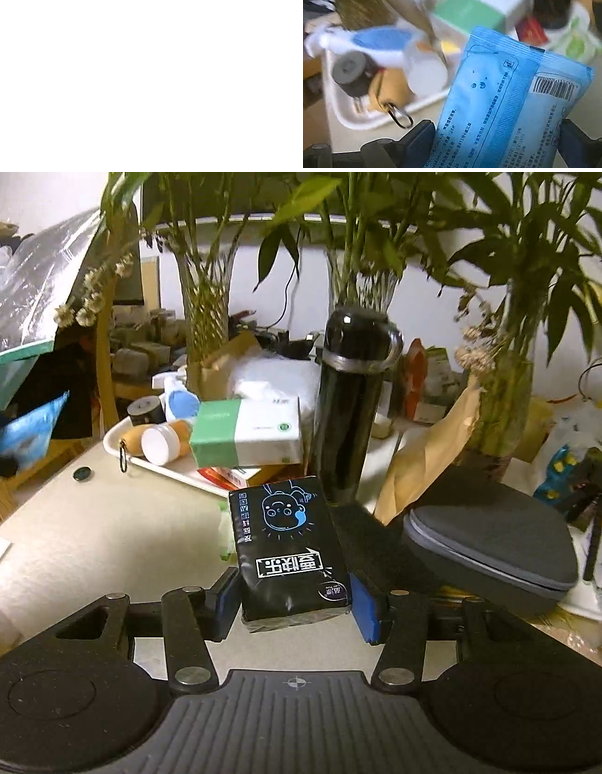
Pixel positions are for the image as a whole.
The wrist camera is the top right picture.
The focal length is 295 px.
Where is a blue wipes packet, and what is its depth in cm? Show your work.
Pixel: (507, 123)
Edges: (440, 114), (553, 158)
Span in the image = sqrt((553 - 440)^2 + (158 - 114)^2) = 121 px
Actual span: about 5.6 cm
Distance from the camera = focal length * actual span / span in the image = 295 * 5.6 / 121 = 13.7 cm
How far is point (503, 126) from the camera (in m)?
0.125
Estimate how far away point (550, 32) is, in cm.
47.8
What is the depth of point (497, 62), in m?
0.132
